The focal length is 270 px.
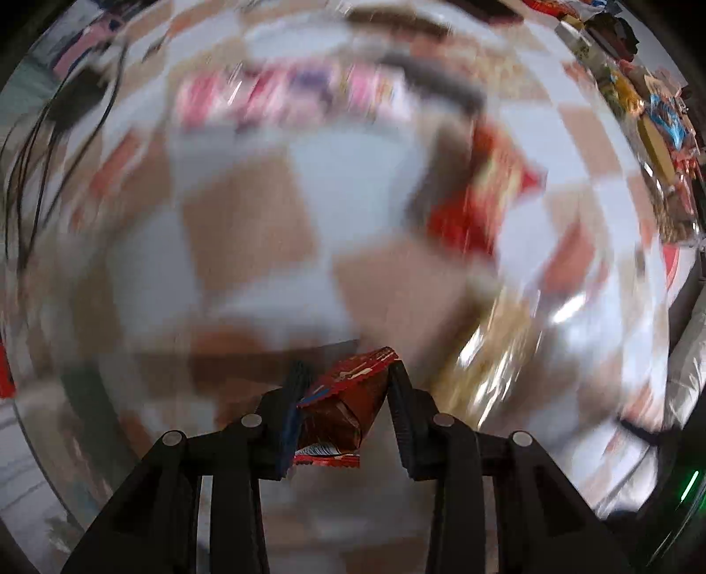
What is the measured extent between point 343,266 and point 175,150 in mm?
132

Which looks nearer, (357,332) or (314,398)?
(314,398)

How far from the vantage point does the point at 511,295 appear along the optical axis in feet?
0.454

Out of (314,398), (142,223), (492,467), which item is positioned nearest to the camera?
(492,467)

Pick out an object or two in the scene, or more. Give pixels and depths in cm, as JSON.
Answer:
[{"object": "small red snack packet", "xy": [344, 410], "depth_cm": 9.2}]

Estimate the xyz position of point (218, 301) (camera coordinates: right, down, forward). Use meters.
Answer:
(-0.069, 0.000, 0.134)

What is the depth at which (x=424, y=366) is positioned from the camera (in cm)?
13.7

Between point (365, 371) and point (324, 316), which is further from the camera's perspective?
point (324, 316)

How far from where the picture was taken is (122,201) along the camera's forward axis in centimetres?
12.8

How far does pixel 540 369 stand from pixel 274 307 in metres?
0.165

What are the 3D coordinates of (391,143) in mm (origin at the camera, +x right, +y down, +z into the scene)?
(24, -88, 133)

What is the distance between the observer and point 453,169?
0.443 ft

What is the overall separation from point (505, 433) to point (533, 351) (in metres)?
0.055

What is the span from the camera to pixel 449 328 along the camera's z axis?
138 millimetres

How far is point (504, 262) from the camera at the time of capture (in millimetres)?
139

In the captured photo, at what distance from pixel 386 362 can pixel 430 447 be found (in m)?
0.047

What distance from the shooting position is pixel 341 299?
0.136 meters

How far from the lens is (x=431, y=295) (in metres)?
0.138
